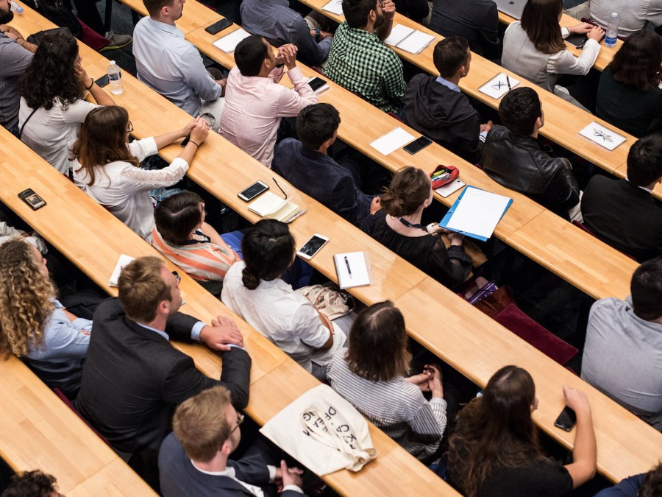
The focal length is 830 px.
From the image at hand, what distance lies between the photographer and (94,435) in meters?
3.90

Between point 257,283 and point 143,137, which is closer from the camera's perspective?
point 257,283

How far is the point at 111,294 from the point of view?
4609 mm

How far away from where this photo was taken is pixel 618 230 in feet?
16.3

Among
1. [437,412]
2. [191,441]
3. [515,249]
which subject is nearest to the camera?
[191,441]

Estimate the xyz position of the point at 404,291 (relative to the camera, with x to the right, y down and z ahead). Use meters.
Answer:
(0.41, 0.24, 4.60)

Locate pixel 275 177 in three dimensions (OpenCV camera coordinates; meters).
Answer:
(-0.35, -0.45, 5.31)

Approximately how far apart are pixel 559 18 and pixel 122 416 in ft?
14.2

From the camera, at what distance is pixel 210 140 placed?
562 cm

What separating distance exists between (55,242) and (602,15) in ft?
15.6

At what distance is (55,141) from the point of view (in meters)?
5.68

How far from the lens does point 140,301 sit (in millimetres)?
3849

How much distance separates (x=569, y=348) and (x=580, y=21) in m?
3.48

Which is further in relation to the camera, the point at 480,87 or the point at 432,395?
the point at 480,87

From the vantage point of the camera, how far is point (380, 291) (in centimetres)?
460

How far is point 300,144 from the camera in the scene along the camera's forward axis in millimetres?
5303

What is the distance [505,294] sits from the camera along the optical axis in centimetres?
489

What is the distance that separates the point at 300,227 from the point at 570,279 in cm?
159

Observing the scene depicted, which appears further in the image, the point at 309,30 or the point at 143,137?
the point at 309,30

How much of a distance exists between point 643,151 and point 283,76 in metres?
2.73

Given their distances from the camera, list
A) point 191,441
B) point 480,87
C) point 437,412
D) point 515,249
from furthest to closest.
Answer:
1. point 480,87
2. point 515,249
3. point 437,412
4. point 191,441

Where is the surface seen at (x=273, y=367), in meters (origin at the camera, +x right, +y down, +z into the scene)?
(-0.29, 0.60, 4.16)

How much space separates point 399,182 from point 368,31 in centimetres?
205
